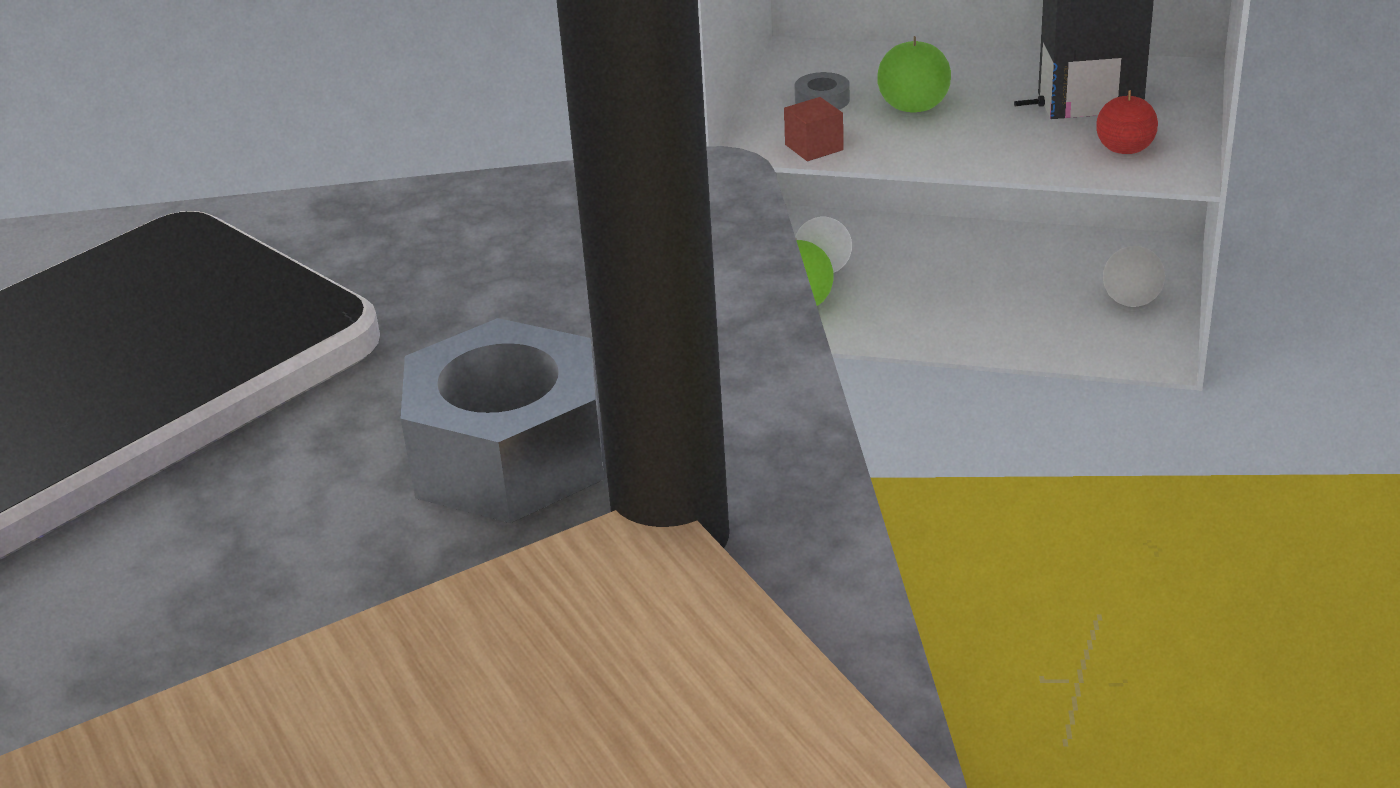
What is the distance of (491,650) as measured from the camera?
26.9 centimetres

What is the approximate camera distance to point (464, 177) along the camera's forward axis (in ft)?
1.334

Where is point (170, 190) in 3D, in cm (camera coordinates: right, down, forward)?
(-68.7, -26.4, 240.9)

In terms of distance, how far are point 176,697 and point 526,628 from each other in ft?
0.166

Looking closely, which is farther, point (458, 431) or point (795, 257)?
point (795, 257)

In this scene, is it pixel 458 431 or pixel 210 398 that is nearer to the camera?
pixel 458 431

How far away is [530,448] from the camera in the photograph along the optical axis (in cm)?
30.2

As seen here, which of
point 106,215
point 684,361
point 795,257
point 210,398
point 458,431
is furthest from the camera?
point 106,215

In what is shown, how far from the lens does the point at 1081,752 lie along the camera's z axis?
0.259 metres

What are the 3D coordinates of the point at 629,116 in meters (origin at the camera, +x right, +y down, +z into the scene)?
(-0.009, -0.037, 0.249)

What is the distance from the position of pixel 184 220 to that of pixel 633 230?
0.156m

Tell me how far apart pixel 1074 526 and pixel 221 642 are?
0.446 ft

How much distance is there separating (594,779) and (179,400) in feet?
0.402

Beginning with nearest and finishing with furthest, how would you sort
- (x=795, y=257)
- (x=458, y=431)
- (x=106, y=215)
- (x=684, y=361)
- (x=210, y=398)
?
1. (x=684, y=361)
2. (x=458, y=431)
3. (x=210, y=398)
4. (x=795, y=257)
5. (x=106, y=215)

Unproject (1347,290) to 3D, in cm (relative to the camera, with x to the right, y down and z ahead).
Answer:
(72.0, -11.5, 206.4)

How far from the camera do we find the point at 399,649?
0.270 m

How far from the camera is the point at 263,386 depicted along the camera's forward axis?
33.2cm

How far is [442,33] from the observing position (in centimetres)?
276.7

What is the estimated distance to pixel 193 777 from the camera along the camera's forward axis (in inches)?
9.90

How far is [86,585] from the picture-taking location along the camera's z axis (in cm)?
30.0

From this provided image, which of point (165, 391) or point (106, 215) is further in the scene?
point (106, 215)

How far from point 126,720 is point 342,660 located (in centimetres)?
3.1

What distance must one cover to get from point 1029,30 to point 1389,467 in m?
0.626
